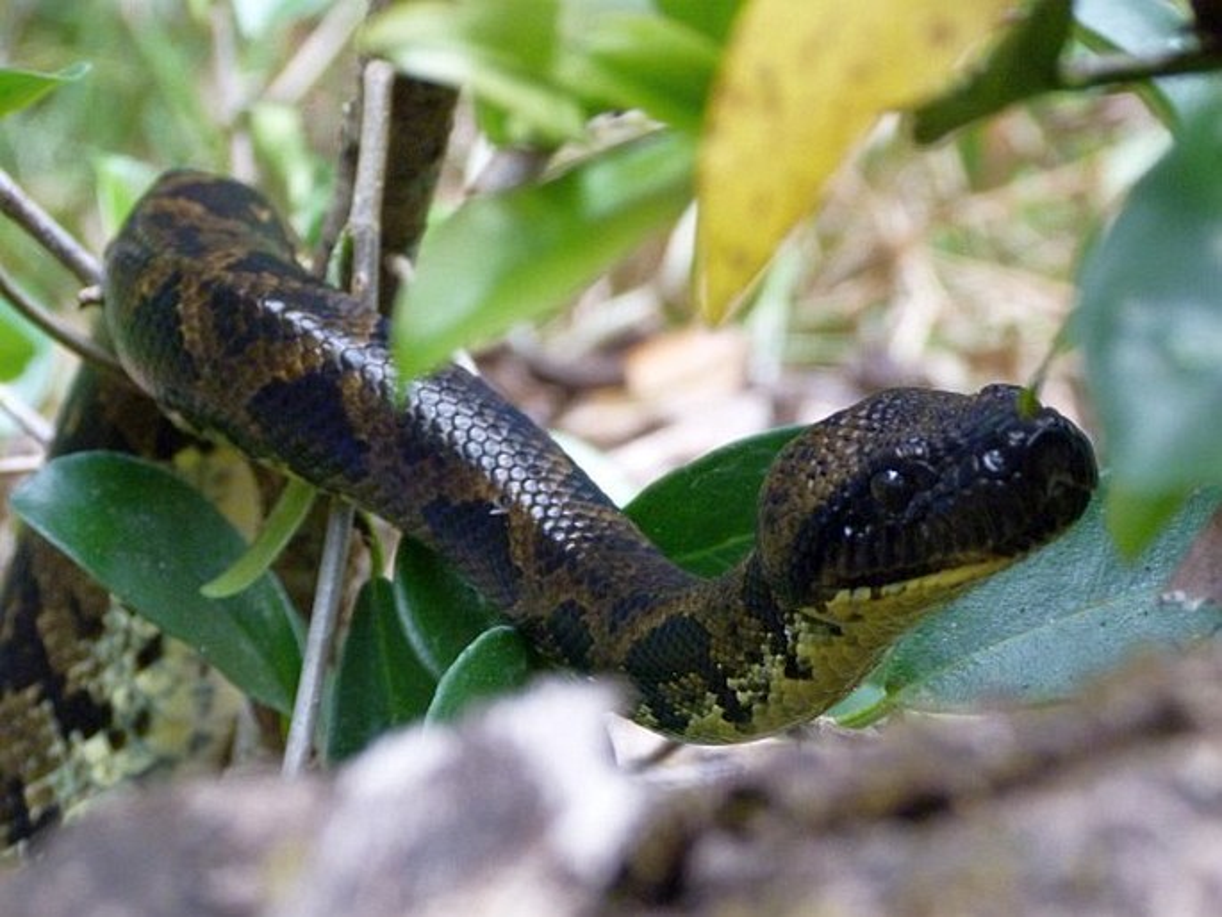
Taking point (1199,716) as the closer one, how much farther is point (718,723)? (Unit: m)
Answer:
0.253
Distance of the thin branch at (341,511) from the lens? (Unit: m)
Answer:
0.673
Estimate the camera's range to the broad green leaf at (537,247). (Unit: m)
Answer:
0.417
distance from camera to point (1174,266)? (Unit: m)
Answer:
0.391
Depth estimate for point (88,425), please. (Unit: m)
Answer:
0.788
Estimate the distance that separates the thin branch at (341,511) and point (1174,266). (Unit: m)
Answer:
0.322
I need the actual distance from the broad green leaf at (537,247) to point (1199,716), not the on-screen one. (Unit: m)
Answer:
0.124
